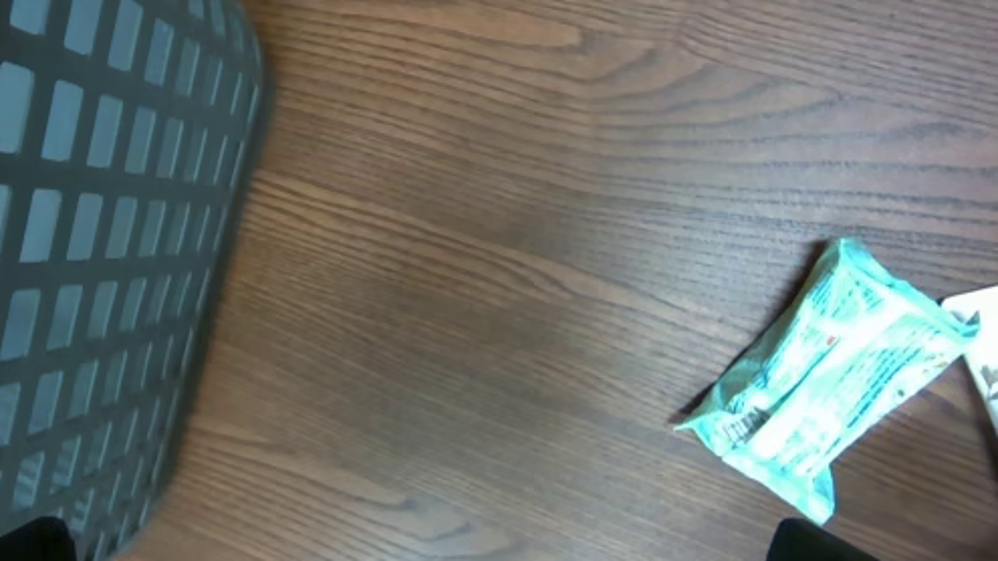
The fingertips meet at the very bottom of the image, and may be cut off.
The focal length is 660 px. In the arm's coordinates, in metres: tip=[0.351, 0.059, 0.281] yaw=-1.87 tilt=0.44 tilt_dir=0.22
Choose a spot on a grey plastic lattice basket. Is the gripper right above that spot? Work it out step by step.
Grey plastic lattice basket: pixel (49, 97)
Spot straight below the gripper: (519, 345)
Offset right in the picture ≈ -0.139 m
Offset up in the picture ≈ 0.095 m
Picture right, in the arm's axes = (cos(yaw), sin(yaw)) = (cos(-1.87), sin(-1.87)) = (-0.295, -0.956)
Picture up, in the arm's axes = (-sin(yaw), cos(yaw)) = (0.956, -0.295)
Move = offset right · picture right + offset up · picture up = -0.139 · (-0.295, -0.956) + 0.095 · (0.956, -0.295) = (0.132, 0.105) m
Goal = tip + move = (0.351, 0.059) + (0.132, 0.105) = (0.483, 0.164) m
Distance to move = √(0.132² + 0.105²) = 0.169 m
Lined up (within 0.02 m)? 0.169 ≥ 0.02, so no
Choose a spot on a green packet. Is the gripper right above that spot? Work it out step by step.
Green packet: pixel (863, 340)
Spot straight below the gripper: (519, 345)
Offset right in the picture ≈ 0.165 m
Offset up in the picture ≈ 0.012 m
Picture right, in the arm's axes = (cos(yaw), sin(yaw)) = (cos(-1.87), sin(-1.87)) = (-0.295, -0.956)
Picture up, in the arm's axes = (-sin(yaw), cos(yaw)) = (0.956, -0.295)
Move = offset right · picture right + offset up · picture up = 0.165 · (-0.295, -0.956) + 0.012 · (0.956, -0.295) = (-0.037, -0.161) m
Goal = tip + move = (0.351, 0.059) + (-0.037, -0.161) = (0.314, -0.102) m
Distance to move = √((-0.037)² + (-0.161)²) = 0.165 m
Lined up (within 0.02 m)? 0.165 ≥ 0.02, so no
